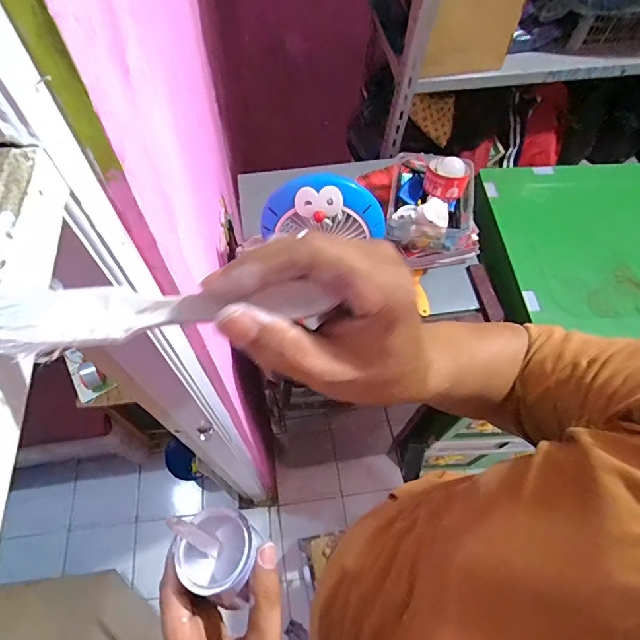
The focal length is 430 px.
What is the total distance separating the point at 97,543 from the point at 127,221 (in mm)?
2167

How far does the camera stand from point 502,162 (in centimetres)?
150.3

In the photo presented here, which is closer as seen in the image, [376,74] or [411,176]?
[411,176]

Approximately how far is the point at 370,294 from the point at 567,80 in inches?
59.20

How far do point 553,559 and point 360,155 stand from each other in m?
1.652

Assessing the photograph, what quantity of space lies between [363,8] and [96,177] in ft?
4.721

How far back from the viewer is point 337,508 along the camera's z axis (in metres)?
2.071

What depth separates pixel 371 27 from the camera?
1363mm

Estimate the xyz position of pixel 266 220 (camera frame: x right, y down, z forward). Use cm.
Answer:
(-10.4, -19.4, 82.0)

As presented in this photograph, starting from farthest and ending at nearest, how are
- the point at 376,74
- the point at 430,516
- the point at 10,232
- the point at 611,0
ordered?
the point at 376,74 > the point at 611,0 > the point at 430,516 > the point at 10,232

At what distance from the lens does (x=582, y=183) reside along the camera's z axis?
1.090 m

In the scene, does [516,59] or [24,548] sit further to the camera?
[24,548]

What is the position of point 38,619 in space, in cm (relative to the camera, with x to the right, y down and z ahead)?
(-73.1, 77.7, 109.6)

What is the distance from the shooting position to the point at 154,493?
6.896 feet

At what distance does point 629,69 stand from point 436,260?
0.842m

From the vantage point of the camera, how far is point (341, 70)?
1634 mm

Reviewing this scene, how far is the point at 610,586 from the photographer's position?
21.1 cm

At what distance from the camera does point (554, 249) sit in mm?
1273

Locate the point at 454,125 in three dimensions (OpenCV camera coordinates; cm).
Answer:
(46.1, -67.2, 148.0)

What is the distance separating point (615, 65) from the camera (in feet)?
3.748

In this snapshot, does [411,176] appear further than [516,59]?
No

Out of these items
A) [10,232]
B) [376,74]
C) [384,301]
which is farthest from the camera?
[376,74]

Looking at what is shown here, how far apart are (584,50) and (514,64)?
24.6 centimetres
